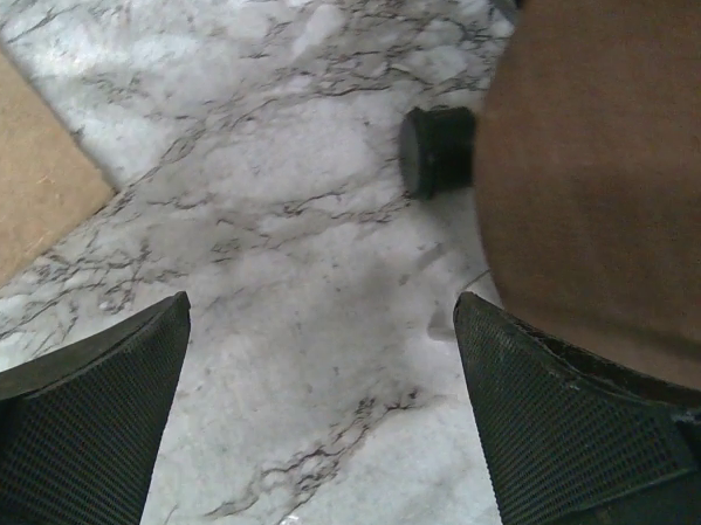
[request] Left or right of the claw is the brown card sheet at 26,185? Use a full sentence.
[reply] Relative to the gripper, the brown card sheet at 26,185 is on the left.
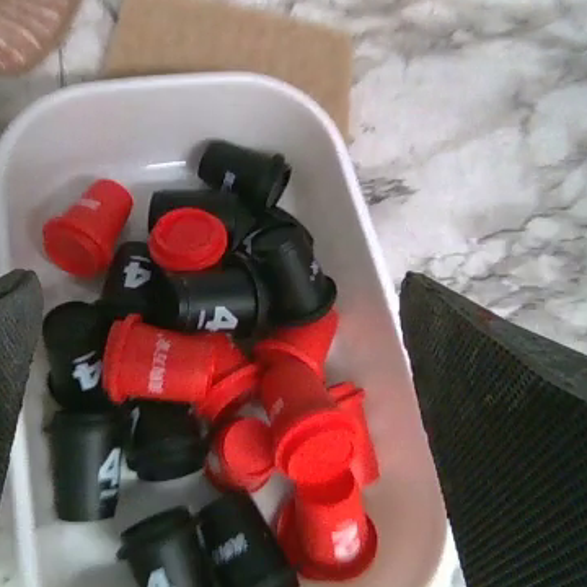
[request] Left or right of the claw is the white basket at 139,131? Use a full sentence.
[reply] Relative to the gripper, the white basket at 139,131 is on the left.
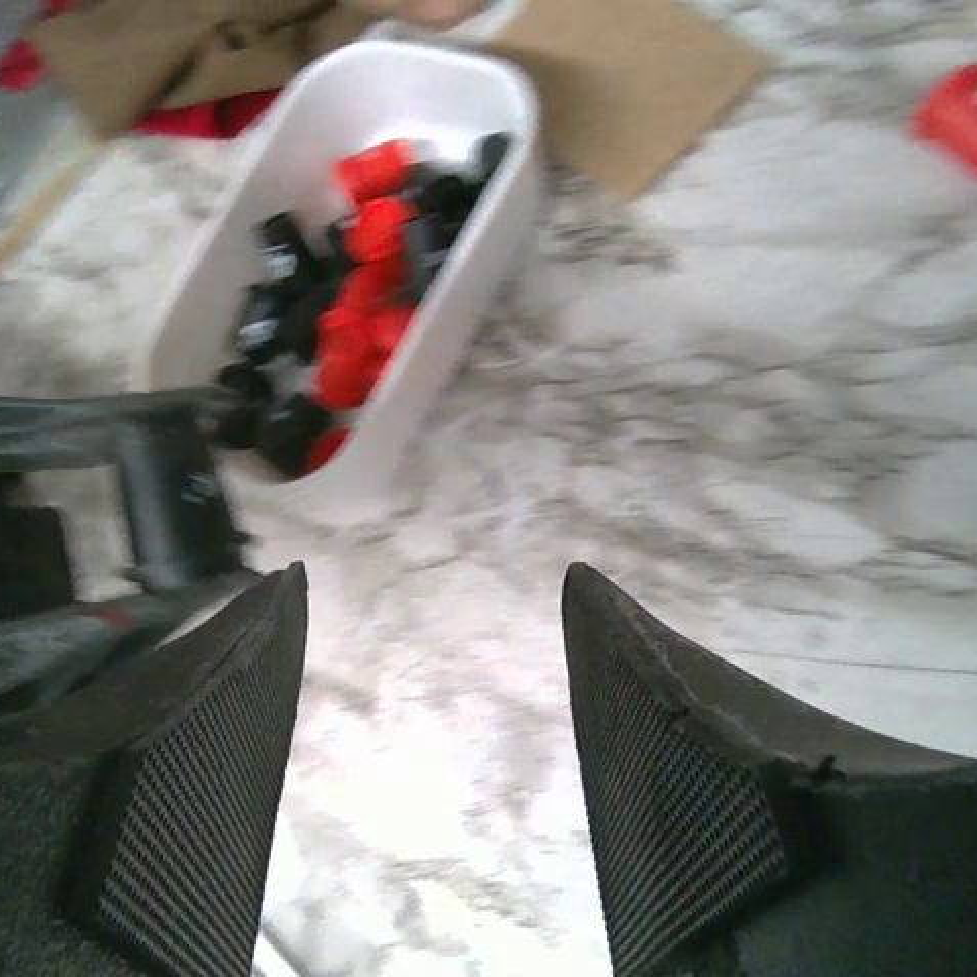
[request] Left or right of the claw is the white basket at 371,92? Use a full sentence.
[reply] Relative to the gripper, the white basket at 371,92 is on the left.
